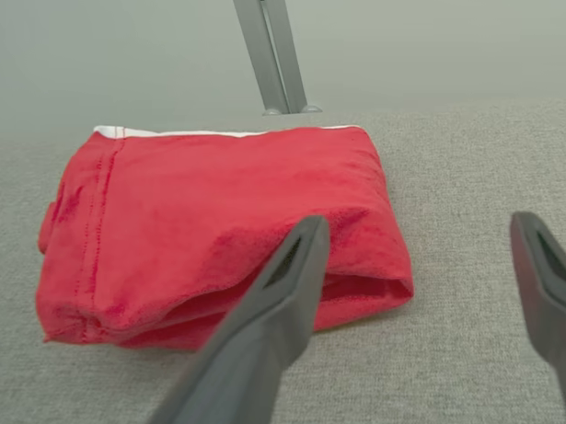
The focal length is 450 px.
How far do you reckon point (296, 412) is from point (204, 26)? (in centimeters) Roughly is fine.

67 cm.

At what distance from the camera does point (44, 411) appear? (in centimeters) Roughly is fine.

23 cm.

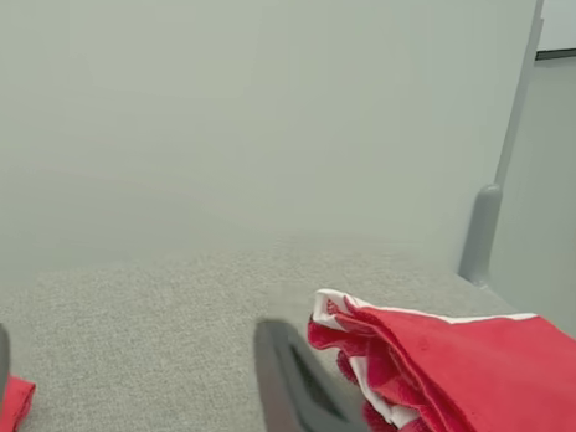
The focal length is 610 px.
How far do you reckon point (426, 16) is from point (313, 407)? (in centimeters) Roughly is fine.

83 cm.

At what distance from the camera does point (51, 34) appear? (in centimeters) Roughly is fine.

65 cm.

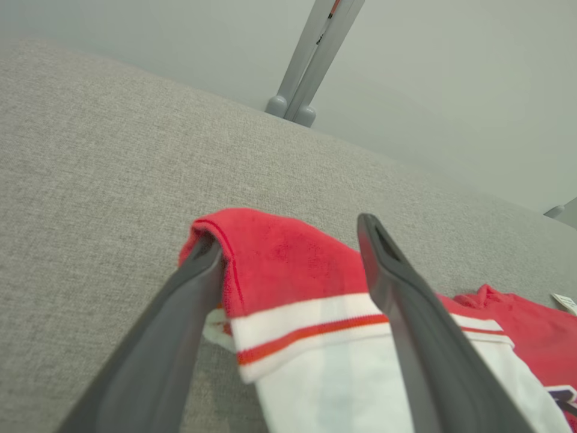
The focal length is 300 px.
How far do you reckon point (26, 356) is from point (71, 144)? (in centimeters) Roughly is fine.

12 cm.

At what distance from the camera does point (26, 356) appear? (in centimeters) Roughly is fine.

11 cm.

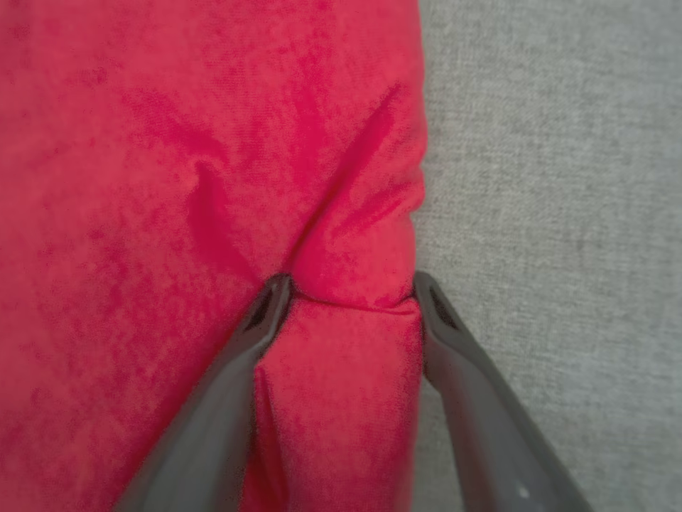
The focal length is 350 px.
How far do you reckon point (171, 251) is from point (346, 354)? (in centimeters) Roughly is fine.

6 cm.

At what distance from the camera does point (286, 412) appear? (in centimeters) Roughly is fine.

8 cm.

